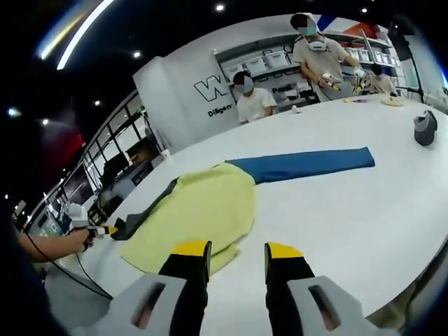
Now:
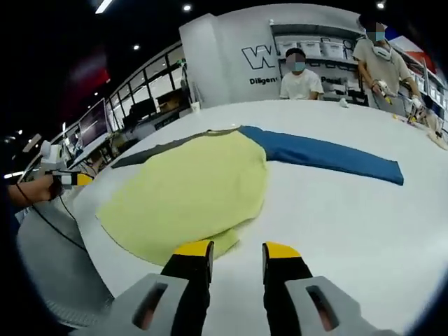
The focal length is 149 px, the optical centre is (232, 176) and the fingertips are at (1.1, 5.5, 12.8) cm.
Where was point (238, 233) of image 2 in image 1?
[238, 245]
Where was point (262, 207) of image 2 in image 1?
[253, 223]
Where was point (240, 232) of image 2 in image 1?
[239, 245]
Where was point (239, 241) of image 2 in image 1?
[239, 251]
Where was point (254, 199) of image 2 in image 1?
[247, 218]
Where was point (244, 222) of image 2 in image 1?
[241, 238]
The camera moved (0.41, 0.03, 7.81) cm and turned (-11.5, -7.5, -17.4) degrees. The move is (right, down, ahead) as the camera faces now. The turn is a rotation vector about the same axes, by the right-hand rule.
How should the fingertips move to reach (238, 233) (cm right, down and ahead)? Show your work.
Same point in image 1: (238, 245)
Lens distortion: too large to triangulate
Depth: about 16.4 cm
Right of the camera: about 0.7 cm
Down from the camera: about 6.6 cm
From the fingertips = (right, down, depth) - fingertips = (0.7, 6.6, 16.4) - (1.1, 5.5, 12.8) = (-0.4, 1.1, 3.6) cm
Between the fingers? no
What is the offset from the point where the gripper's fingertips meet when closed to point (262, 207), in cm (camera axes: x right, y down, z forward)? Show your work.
Same point in image 1: (253, 223)
Lens distortion: too large to triangulate
Depth: about 19.0 cm
Right of the camera: about 3.9 cm
Down from the camera: about 4.1 cm
From the fingertips = (right, down, depth) - fingertips = (3.9, 4.1, 19.0) - (1.1, 5.5, 12.8) = (2.8, -1.4, 6.2) cm
Between the fingers? no
